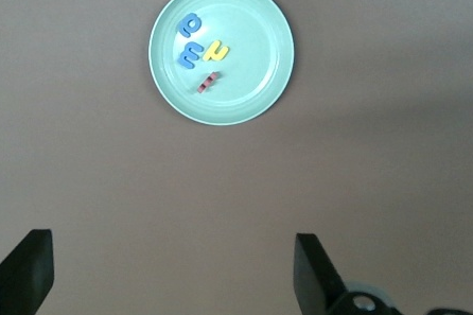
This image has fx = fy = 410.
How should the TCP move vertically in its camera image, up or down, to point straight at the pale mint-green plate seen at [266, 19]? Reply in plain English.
Up in the wrist-cam view.
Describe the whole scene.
A pale mint-green plate sits on a plain brownish-grey surface, partly cut off by the top edge of the photo. On it are a few blue and yellow letter-shaped pieces and a small red striped piece. Black gripper fingers show at the bottom, and the rest of the surface is empty.
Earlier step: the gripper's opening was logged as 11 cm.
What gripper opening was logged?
11 cm
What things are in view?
plate, letter-shaped pieces, small red striped piece, gripper fingers
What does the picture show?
A robot gripper is over a brownish-grey surface with a mint-green plate holding small colourful pieces.
